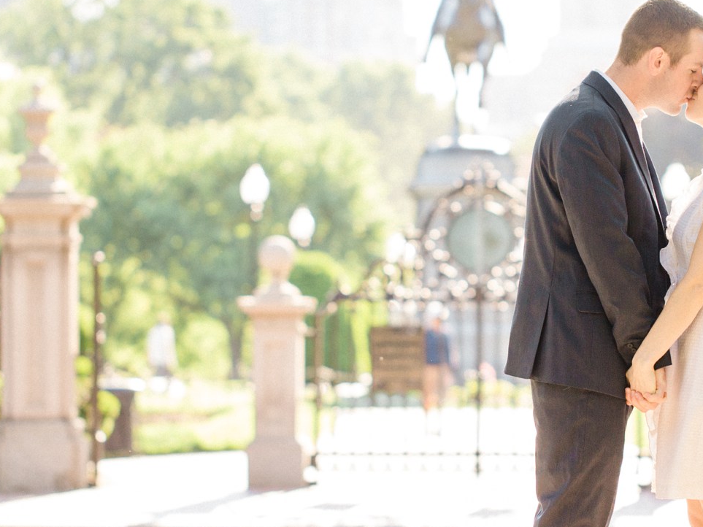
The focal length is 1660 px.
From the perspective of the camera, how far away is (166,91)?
7622 centimetres

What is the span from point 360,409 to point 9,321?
13.6 meters

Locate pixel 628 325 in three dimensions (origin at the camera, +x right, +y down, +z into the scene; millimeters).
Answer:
(781, 176, 4645)

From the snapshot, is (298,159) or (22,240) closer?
(22,240)

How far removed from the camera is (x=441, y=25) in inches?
1037

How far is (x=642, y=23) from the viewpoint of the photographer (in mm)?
4807

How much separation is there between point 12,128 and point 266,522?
32170mm

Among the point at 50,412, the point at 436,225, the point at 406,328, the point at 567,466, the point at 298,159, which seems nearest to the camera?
the point at 567,466

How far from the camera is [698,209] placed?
4.78 metres

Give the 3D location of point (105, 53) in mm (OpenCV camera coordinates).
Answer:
(-11246, -9619, 77174)

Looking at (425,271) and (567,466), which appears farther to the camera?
(425,271)

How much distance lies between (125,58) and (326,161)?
34823mm

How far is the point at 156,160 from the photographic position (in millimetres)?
41871

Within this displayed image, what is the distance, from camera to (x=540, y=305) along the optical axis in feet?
15.6

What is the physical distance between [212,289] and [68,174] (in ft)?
18.5

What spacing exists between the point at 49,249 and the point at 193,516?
9.54 ft

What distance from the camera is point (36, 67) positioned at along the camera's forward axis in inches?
2947

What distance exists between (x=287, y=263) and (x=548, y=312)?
8801 mm

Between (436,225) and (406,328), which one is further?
(436,225)

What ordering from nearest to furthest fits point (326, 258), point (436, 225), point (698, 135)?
1. point (436, 225)
2. point (326, 258)
3. point (698, 135)

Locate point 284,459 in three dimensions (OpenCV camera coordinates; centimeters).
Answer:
(-53, 156, 1329)

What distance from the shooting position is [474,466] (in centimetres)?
1524

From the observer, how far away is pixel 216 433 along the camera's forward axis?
65.8 ft
